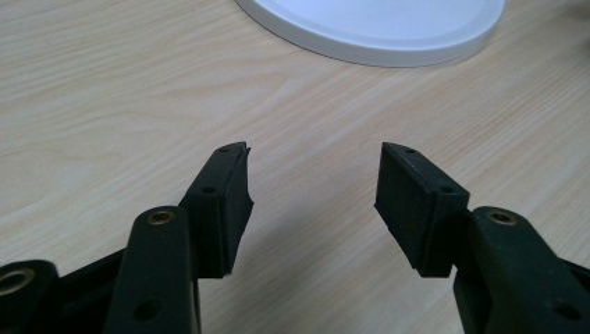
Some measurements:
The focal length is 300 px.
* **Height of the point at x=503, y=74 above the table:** 0 cm.
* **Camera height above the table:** 12 cm.
